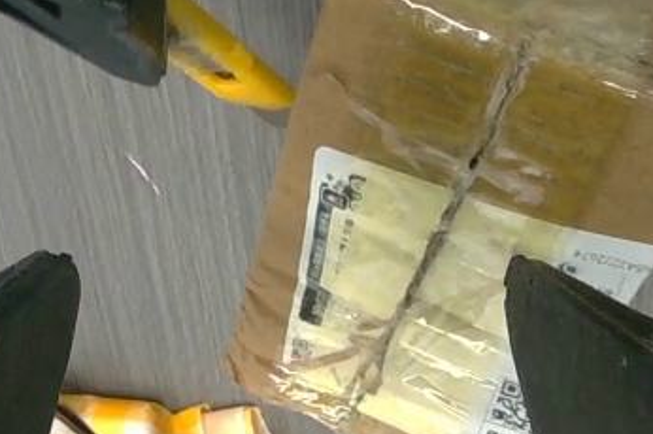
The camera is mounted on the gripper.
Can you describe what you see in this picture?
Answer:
Between two dark gripper fingers is a taped brown parcel with pale printed labels and a dark seam, lying on a grey streaked surface near a yellow and black object and some yellow and white checked material.
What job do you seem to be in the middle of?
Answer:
I seem to be handling a taped parcel, perhaps to open it, though the photo alone doesn't make that certain.
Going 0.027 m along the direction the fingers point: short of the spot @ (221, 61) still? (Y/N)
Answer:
Y
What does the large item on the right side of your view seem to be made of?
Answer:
It seems to be made of brown cardboard, with clear tape over it.
